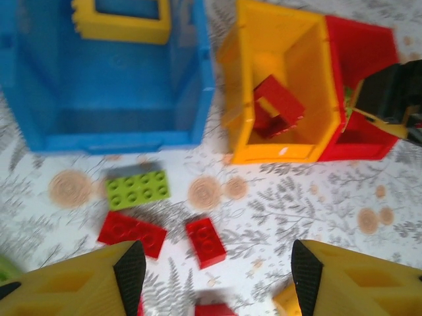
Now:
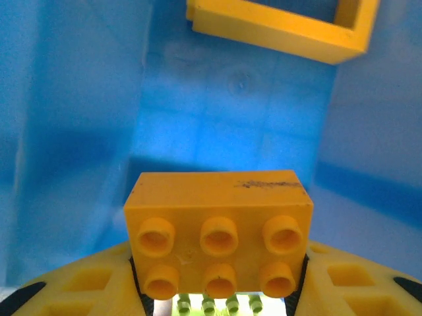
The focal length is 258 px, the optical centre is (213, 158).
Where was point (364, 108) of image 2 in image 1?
[176, 52]
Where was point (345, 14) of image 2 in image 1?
[160, 19]
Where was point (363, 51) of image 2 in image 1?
[169, 29]
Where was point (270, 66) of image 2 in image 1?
[132, 51]
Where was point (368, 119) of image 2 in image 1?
[177, 55]
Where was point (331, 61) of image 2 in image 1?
[163, 43]
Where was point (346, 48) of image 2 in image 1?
[161, 31]
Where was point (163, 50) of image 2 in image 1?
[68, 50]
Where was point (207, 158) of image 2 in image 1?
[108, 103]
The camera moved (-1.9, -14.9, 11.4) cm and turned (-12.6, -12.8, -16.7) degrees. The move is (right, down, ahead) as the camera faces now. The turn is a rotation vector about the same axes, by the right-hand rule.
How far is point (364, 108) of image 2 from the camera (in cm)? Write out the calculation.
In image 1: (176, 52)
Lens distortion: small
With the camera's turn undone = (176, 52) rotated by (12.6, 12.8, 16.7) degrees = (278, -21)
Disparity in y = -21 - 108 = -129 px
Pixels from centre = -21 - 158 = -179 px
Depth = (focal length · move down - pixels from centre · move ahead) / disparity = (258 · (-14.9) - (-179) · 11.4) / (-129) = (-3844.2 - (-2040.6)) / (-129) = -1803.6 / (-129) = 14.0 cm
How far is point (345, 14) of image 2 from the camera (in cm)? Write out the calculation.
In image 1: (160, 19)
Lens distortion: small
With the camera's turn undone = (160, 19) rotated by (12.6, 12.8, 16.7) degrees = (272, -67)
Disparity in y = -67 - 14 = -81 px
Pixels from centre = -67 - 158 = -225 px
Depth = (focal length · move down - pixels from centre · move ahead) / disparity = (258 · (-14.9) - (-225) · 11.4) / (-81) = (-3844.2 - (-2565)) / (-81) = -1279.2 / (-81) = 15.8 cm
